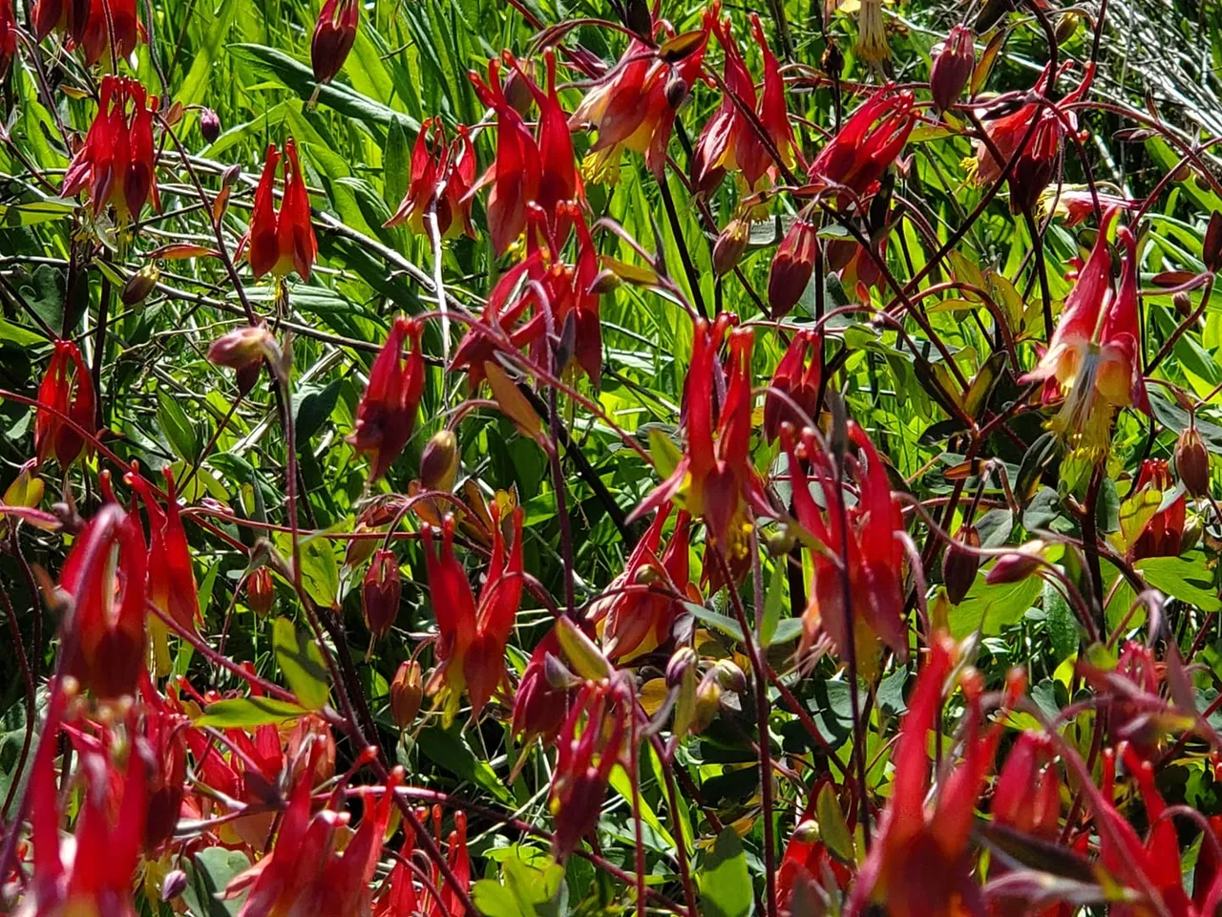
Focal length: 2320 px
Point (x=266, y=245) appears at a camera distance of 506 mm.
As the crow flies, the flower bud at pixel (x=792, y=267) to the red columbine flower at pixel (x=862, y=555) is 114 mm.
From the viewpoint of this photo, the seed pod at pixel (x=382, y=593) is 441 mm away.
